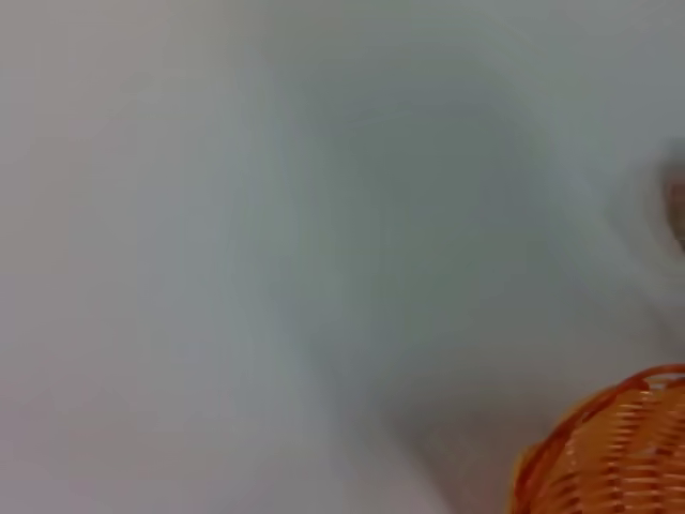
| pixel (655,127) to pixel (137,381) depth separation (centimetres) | 10.0 |
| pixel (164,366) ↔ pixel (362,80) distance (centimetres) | 15.5 |
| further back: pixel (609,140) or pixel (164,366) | pixel (609,140) |
